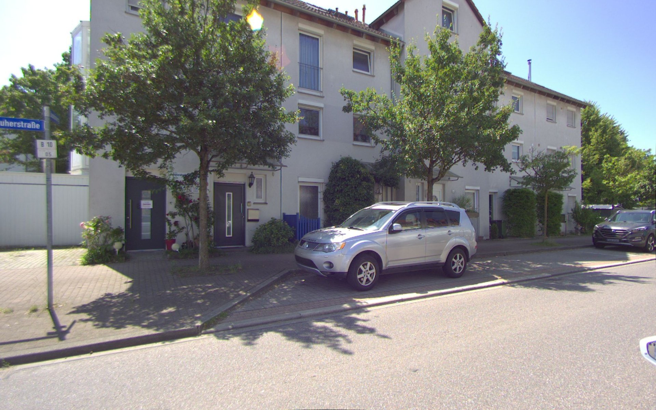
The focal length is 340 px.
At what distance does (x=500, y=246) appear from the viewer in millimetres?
12256

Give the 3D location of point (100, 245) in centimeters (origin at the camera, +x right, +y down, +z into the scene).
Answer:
(-566, 89, 827)

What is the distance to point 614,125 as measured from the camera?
40807 millimetres

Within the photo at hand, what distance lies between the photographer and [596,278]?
7693mm

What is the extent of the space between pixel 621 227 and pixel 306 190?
1266 cm

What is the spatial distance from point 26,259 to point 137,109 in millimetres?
5048

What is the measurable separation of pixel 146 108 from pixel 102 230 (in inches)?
169

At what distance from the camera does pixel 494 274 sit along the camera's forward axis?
7959 millimetres

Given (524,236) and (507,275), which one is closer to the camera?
(507,275)

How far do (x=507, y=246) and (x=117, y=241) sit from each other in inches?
494

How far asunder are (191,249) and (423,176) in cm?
818

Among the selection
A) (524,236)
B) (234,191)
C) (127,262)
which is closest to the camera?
(127,262)

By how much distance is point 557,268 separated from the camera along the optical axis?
29.4 ft

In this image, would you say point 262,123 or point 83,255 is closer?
point 262,123

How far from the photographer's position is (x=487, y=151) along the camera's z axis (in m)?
10.4

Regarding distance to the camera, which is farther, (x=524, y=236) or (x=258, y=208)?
(x=524, y=236)

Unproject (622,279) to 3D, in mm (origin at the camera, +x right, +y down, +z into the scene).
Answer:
(6614, 1577, 7612)

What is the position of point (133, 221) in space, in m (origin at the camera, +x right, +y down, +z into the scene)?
(-5.74, 0.40, 9.82)

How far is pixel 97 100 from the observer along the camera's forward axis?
18.8ft

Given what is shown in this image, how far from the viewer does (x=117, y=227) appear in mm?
9199

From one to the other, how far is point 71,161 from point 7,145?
20476mm

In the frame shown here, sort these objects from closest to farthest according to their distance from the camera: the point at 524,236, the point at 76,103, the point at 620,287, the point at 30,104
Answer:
the point at 76,103 < the point at 620,287 < the point at 524,236 < the point at 30,104

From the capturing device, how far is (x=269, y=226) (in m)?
10.6
